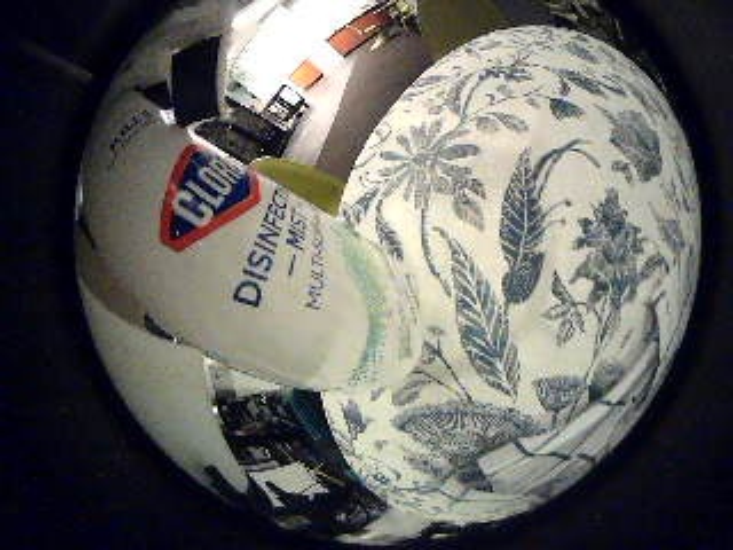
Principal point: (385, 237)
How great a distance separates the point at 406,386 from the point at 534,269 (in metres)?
0.13

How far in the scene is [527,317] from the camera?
0.08m

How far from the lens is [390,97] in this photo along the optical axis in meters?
1.55

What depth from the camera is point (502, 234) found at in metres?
0.10

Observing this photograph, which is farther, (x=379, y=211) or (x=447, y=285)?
(x=379, y=211)

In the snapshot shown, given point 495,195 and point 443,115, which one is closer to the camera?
point 495,195

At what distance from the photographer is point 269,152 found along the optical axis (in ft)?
8.85

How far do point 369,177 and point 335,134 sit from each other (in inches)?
85.74

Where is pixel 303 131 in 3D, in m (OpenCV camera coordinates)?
(-1.552, -1.809, 2.646)

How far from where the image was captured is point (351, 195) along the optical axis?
7.65 inches

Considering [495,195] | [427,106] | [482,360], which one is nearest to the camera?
[482,360]

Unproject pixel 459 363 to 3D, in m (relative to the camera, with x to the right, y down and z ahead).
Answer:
(0.048, 0.089, 0.093)

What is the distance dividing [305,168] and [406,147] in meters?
0.54

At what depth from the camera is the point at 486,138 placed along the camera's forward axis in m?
0.12

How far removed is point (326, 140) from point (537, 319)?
2445 mm

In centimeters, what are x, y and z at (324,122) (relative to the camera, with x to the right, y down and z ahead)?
(-98.4, -165.0, 224.0)

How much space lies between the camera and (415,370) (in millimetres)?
106

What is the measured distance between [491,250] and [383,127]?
0.19m

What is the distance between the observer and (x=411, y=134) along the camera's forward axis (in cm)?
17.0

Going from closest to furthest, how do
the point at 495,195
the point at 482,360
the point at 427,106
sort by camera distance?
1. the point at 482,360
2. the point at 495,195
3. the point at 427,106

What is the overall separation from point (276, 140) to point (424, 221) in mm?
3861

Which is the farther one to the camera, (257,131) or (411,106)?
(257,131)

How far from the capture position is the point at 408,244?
14.0 cm
